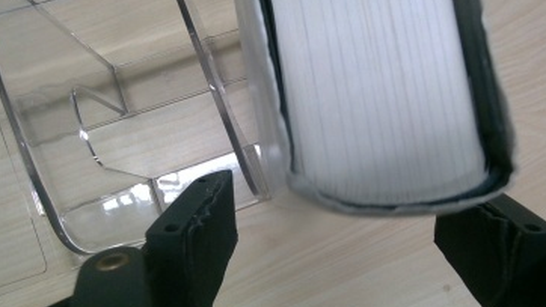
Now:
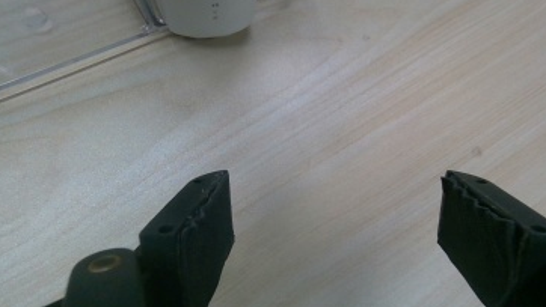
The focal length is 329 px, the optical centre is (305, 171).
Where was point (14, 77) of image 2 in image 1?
hidden
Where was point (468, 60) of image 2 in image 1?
hidden
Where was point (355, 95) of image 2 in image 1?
[369, 245]
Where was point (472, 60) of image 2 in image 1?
hidden
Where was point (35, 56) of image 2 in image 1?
hidden
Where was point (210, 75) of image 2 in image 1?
[287, 225]
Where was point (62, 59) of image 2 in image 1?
hidden
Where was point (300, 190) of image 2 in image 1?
[326, 298]
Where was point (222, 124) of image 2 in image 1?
[289, 254]
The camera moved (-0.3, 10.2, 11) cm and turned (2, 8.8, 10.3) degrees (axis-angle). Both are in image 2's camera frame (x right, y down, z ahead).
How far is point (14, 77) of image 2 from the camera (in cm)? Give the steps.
Same point in image 1: hidden, so can't triangulate
Estimated depth ≈ 13.0 cm
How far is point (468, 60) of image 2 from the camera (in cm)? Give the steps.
Same point in image 1: hidden, so can't triangulate
Estimated depth ≈ 18.2 cm
